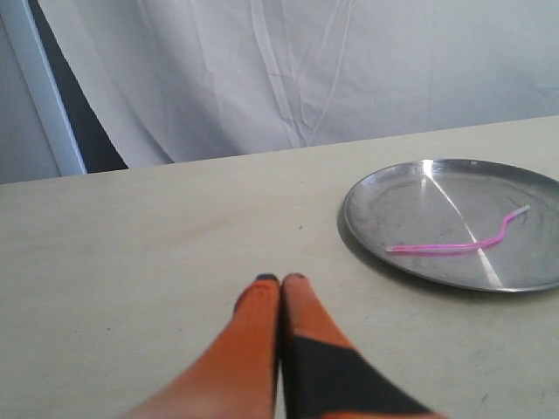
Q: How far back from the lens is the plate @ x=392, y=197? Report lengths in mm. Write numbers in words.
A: five hundred twenty-four millimetres
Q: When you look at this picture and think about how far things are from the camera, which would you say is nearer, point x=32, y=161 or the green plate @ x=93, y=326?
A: not visible
